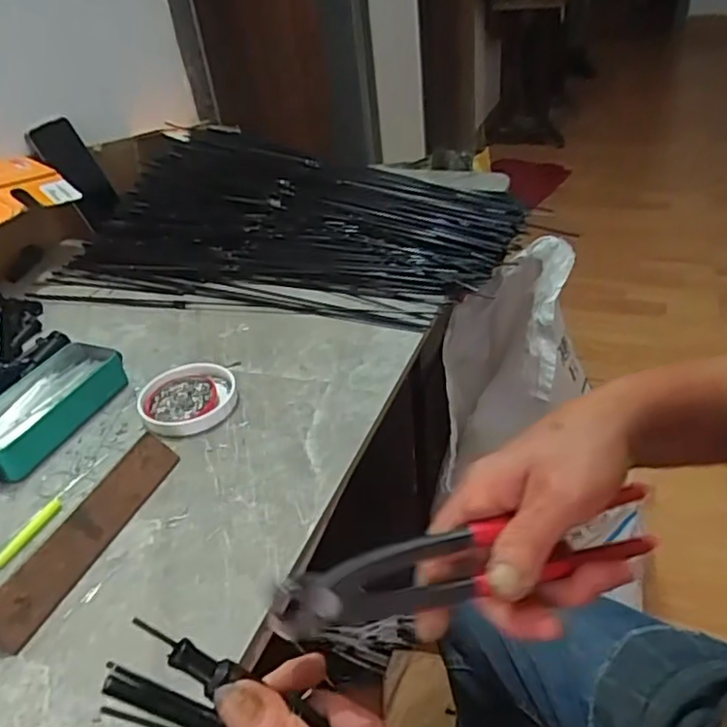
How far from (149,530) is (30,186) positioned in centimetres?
58.9

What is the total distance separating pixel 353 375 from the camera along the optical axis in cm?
61.5

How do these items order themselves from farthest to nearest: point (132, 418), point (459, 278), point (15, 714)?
point (459, 278)
point (132, 418)
point (15, 714)

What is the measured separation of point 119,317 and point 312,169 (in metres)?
0.346

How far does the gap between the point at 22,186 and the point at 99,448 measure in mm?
474

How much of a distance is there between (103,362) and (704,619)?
121.7 centimetres

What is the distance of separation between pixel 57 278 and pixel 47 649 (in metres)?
0.587

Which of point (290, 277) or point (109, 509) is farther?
point (290, 277)

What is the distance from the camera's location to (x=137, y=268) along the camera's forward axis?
0.841 meters

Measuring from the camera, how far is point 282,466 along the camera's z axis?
1.720 ft

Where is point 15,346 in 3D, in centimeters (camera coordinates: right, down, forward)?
(-39.5, -1.9, 71.9)

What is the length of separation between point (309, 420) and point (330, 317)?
0.169 metres

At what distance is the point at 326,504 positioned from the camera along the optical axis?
1.589 feet

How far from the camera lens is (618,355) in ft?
6.783

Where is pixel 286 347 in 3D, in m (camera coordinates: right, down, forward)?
(-0.081, -0.017, 0.667)

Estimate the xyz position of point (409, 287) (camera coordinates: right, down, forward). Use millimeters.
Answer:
(54, -89, 741)

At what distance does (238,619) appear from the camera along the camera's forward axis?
418 mm

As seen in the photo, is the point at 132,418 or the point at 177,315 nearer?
the point at 132,418

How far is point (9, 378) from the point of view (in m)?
0.623

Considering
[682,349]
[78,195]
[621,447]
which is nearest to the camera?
[621,447]

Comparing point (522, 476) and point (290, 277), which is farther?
point (290, 277)

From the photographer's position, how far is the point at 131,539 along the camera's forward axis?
0.478 m

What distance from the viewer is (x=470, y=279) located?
724mm
